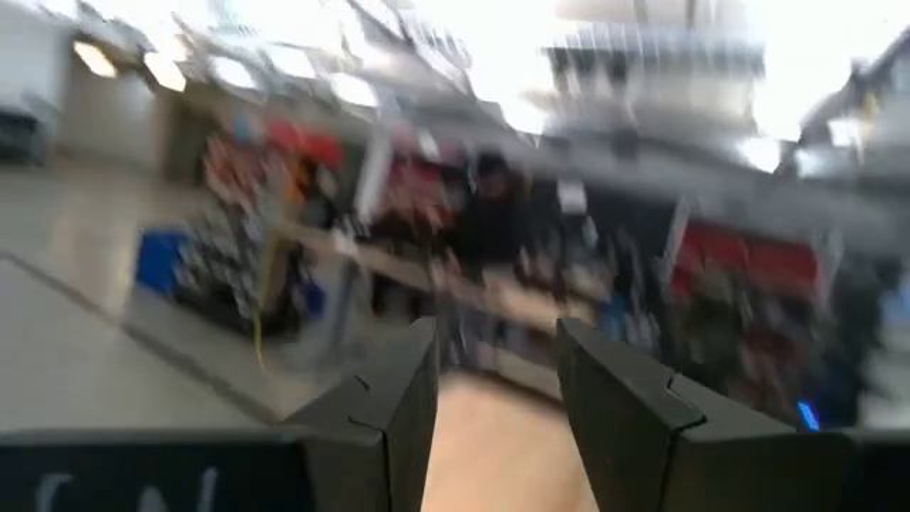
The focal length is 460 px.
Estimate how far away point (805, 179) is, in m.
3.390
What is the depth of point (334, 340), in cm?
303.0
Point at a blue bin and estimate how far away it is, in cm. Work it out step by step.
Position in the image: (162, 241)
Endpoints: (151, 289), (166, 230)
Apparent size = sqrt((166 - 151)^2 + (289 - 230)^2) = 61 px
Physical size ≈ 44.1 cm
Distance = focal length * physical size / apparent size = 460 * 44.1 / 61 = 332.6 cm
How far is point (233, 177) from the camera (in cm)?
301.7
